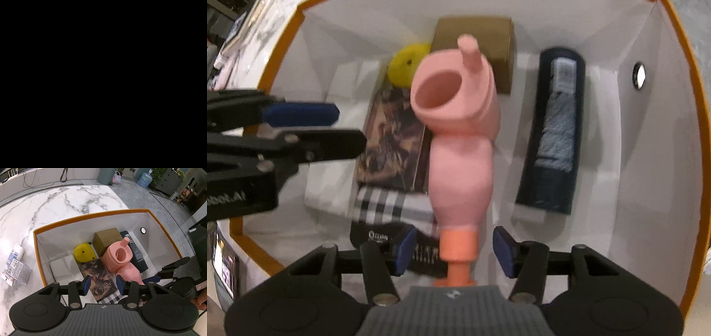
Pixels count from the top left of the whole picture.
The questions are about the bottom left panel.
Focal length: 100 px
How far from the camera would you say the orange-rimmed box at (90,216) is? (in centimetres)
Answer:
Maybe 17.2 centimetres.
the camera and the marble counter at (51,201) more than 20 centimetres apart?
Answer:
yes
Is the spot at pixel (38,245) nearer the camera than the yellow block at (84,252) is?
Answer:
yes
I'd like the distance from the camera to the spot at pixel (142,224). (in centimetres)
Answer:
28.5 centimetres, roughly.
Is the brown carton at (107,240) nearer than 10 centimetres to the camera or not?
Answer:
no
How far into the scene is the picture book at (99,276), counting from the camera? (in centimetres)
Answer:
About 21.7 centimetres from the camera.
